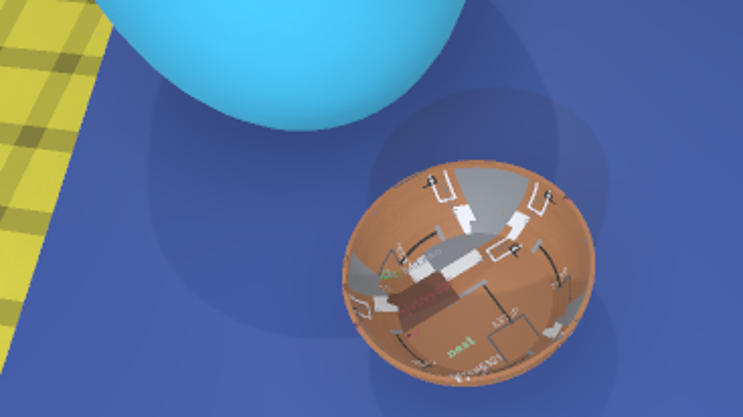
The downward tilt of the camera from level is 55°.
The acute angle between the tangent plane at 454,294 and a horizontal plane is 0°.
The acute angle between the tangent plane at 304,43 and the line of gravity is 3°.
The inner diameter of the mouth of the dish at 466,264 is 8.1 centimeters.
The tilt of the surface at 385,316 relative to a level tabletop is 52°.
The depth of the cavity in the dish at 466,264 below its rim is 2.5 centimeters.
